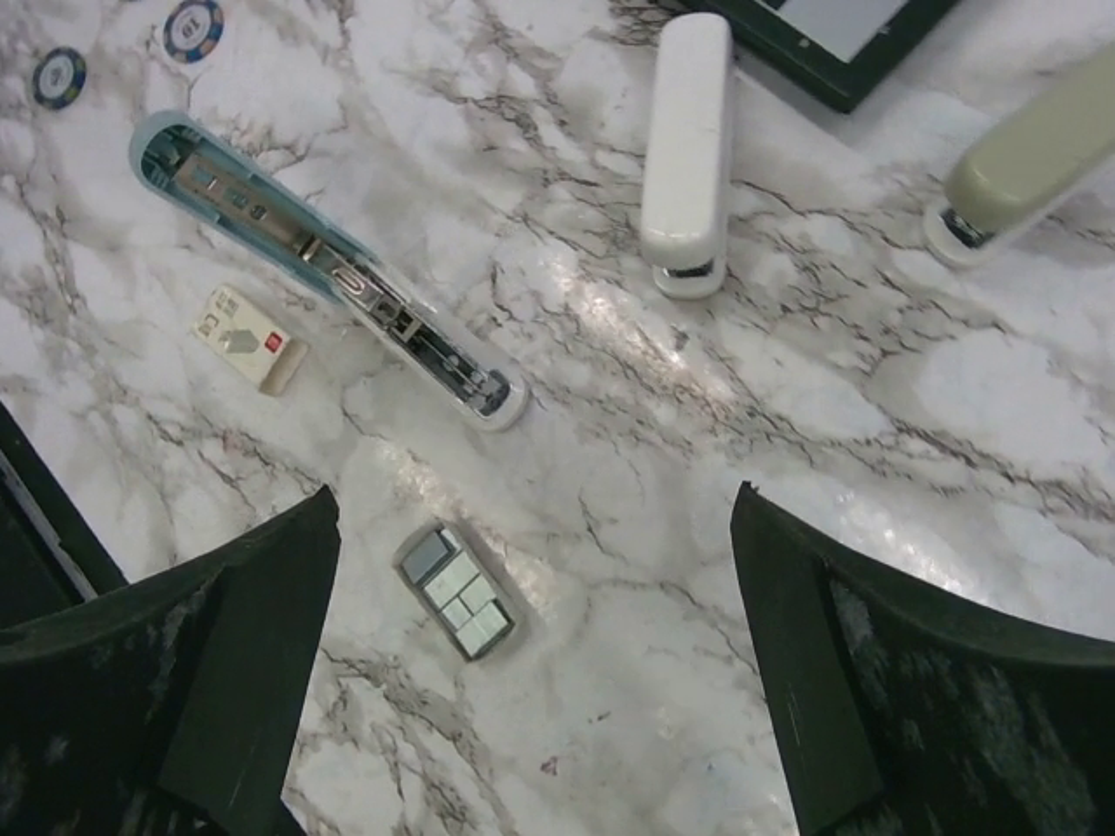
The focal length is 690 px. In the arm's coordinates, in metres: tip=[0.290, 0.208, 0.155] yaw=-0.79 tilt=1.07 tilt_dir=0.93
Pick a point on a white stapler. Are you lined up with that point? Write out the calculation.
White stapler: pixel (685, 154)
Spot straight below the gripper: (639, 527)
Offset right in the image ≈ 0.029 m
Offset up in the image ≈ 0.132 m
Image right, in the arm's axes = (cos(yaw), sin(yaw)) = (cos(-0.79), sin(-0.79)) = (0.704, -0.710)
Image up, in the arm's axes = (-sin(yaw), cos(yaw)) = (0.710, 0.704)
Move = offset right × image right + offset up × image up = 0.029 × (0.704, -0.710) + 0.132 × (0.710, 0.704) = (0.114, 0.072) m
New position = tip + move = (0.290, 0.208) + (0.114, 0.072) = (0.404, 0.280) m
Distance to move = √(0.114² + 0.072²) = 0.135 m
Lined up (within 0.02 m)? 0.135 ≥ 0.02, so no
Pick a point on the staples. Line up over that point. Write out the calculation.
Staples: pixel (457, 593)
Spot straight below the gripper: (639, 527)
Offset right in the image ≈ -0.078 m
Offset up in the image ≈ -0.027 m
Image right, in the arm's axes = (cos(yaw), sin(yaw)) = (cos(-0.79), sin(-0.79)) = (0.704, -0.710)
Image up, in the arm's axes = (-sin(yaw), cos(yaw)) = (0.710, 0.704)
Move = offset right × image right + offset up × image up = -0.078 × (0.704, -0.710) + (-0.027) × (0.710, 0.704) = (-0.074, 0.036) m
New position = tip + move = (0.290, 0.208) + (-0.074, 0.036) = (0.216, 0.244) m
Distance to move = √((-0.074)² + 0.036²) = 0.082 m
Lined up before the move (within 0.02 m)? 0.082 ≥ 0.02, so no
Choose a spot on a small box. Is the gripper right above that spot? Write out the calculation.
Small box: pixel (250, 338)
Spot straight below the gripper: (639, 527)
Offset right in the image ≈ -0.183 m
Offset up in the image ≈ 0.092 m
Image right, in the arm's axes = (cos(yaw), sin(yaw)) = (cos(-0.79), sin(-0.79)) = (0.704, -0.710)
Image up, in the arm's axes = (-sin(yaw), cos(yaw)) = (0.710, 0.704)
Move = offset right × image right + offset up × image up = -0.183 × (0.704, -0.710) + 0.092 × (0.710, 0.704) = (-0.064, 0.195) m
New position = tip + move = (0.290, 0.208) + (-0.064, 0.195) = (0.226, 0.403) m
Distance to move = √((-0.064)² + 0.195²) = 0.205 m
Lined up (within 0.02 m)? 0.205 ≥ 0.02, so no
